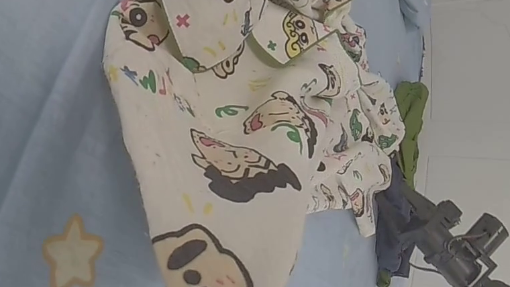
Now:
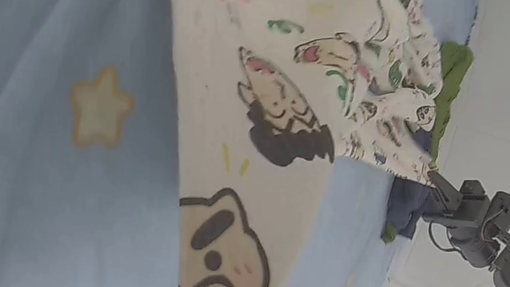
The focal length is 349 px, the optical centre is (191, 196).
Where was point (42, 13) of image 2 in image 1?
[4, 184]
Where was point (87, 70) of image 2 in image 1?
[54, 226]
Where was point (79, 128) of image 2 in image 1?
[56, 279]
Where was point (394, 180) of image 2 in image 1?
[376, 232]
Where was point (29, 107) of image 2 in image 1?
[7, 271]
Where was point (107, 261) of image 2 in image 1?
out of view
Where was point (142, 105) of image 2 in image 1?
[111, 243]
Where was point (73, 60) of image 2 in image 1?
[40, 220]
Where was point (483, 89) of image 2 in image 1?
[444, 114]
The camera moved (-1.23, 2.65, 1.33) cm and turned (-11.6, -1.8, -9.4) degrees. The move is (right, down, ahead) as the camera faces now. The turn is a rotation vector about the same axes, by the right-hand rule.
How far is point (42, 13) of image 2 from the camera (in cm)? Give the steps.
In image 1: (4, 184)
Lens distortion: too large to triangulate
Depth by eye ≈ 12.0 cm
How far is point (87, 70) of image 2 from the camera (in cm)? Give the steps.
In image 1: (54, 226)
Lens distortion: too large to triangulate
Depth by eye ≈ 14.3 cm
